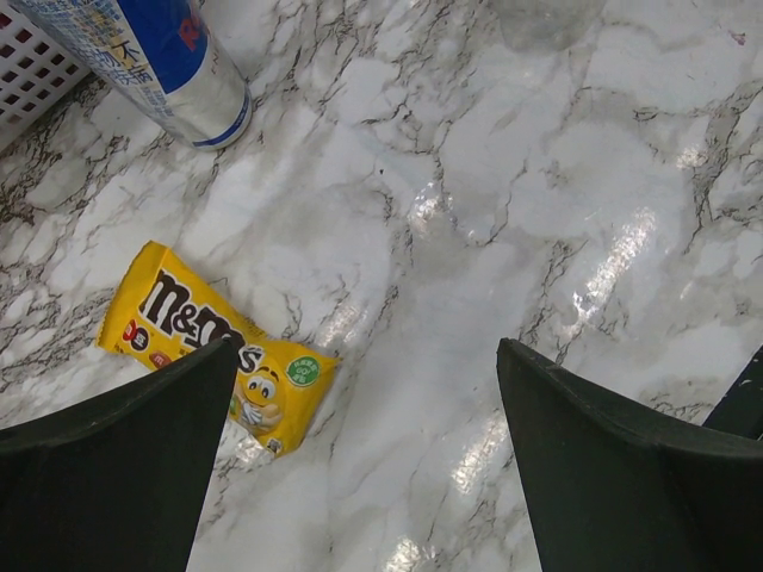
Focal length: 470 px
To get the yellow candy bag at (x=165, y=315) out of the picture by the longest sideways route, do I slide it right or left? right
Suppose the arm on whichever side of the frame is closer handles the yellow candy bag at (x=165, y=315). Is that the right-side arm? no
